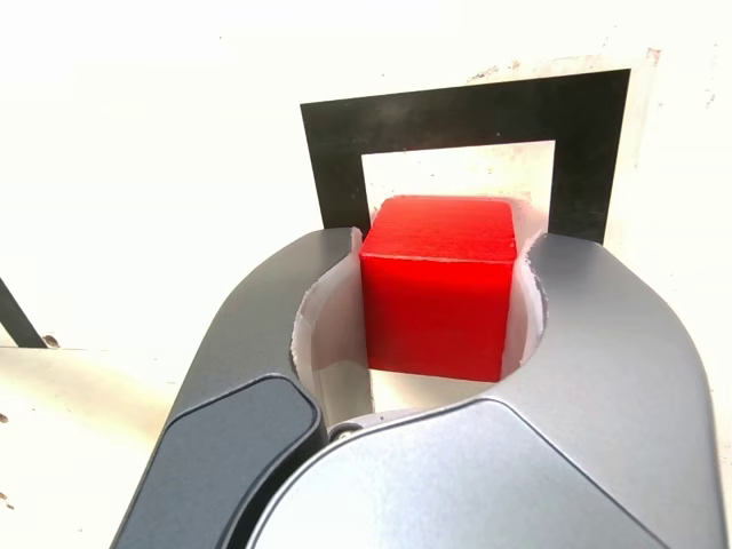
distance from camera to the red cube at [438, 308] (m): 0.115
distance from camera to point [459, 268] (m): 0.109
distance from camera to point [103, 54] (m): 0.149
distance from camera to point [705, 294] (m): 0.154
